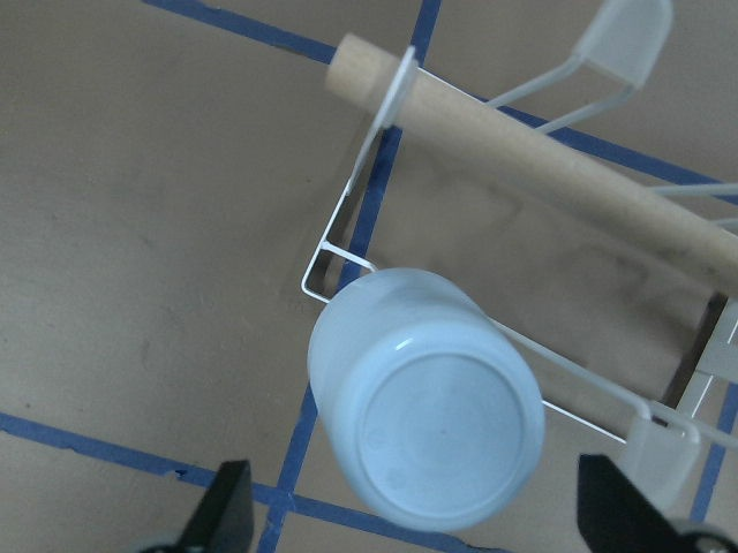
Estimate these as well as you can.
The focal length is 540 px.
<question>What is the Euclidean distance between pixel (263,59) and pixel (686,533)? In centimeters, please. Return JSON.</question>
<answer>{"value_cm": 27.4}</answer>
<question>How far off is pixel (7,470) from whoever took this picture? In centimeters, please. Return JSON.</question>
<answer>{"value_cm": 28.5}</answer>
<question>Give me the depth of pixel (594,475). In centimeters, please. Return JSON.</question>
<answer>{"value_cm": 13.4}</answer>
